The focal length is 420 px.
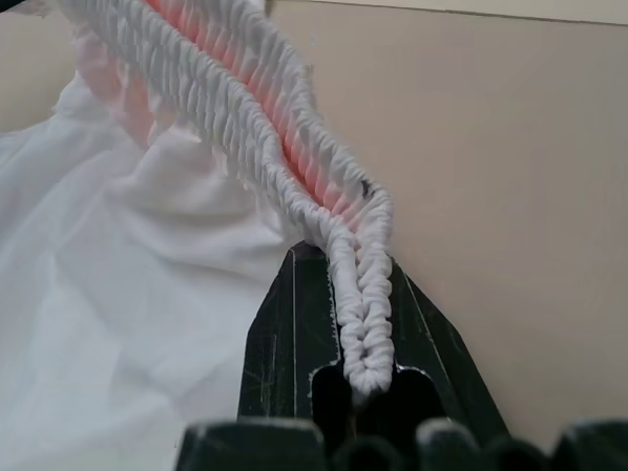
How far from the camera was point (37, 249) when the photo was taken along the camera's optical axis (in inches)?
7.43

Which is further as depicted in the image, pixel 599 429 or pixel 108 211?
pixel 108 211

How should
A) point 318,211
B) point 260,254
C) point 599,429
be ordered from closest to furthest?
point 599,429 < point 318,211 < point 260,254

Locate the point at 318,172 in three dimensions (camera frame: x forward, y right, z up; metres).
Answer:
(0.083, 0.001, 0.013)

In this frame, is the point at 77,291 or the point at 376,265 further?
the point at 77,291

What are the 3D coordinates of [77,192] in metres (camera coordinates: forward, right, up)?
(0.203, -0.117, 0.021)

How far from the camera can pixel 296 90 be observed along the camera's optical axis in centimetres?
9.0

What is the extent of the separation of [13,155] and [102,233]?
0.111 meters

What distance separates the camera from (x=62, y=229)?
0.192m

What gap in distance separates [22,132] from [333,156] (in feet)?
0.860

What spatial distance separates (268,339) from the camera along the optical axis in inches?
2.38

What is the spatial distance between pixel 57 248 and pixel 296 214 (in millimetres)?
155

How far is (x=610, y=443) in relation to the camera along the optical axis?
0.160 ft

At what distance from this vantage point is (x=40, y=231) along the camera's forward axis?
19.5 cm

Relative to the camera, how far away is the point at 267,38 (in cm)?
9.5

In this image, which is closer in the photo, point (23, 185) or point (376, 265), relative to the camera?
point (376, 265)

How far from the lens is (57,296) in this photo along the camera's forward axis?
0.170m

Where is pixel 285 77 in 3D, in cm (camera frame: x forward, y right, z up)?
(9.2, -0.6, 3.5)

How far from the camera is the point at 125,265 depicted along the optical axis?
0.552 feet

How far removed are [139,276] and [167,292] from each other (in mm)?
18

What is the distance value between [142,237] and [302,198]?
4.44 inches

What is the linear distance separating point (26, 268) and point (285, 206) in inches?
6.34

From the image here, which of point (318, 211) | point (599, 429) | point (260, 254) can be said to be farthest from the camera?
point (260, 254)
